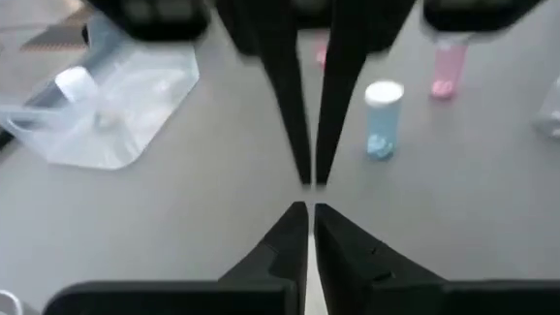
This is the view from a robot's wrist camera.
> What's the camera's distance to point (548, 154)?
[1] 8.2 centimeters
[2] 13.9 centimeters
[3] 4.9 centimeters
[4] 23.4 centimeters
[4] 23.4 centimeters
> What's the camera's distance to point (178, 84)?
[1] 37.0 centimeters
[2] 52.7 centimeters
[1] 37.0 centimeters
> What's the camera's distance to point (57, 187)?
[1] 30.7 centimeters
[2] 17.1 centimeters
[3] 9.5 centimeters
[1] 30.7 centimeters
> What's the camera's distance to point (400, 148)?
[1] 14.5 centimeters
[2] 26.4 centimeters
[2] 26.4 centimeters
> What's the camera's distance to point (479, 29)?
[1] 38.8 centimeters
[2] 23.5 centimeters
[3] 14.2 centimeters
[3] 14.2 centimeters
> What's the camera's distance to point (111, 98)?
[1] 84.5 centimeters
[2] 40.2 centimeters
[2] 40.2 centimeters
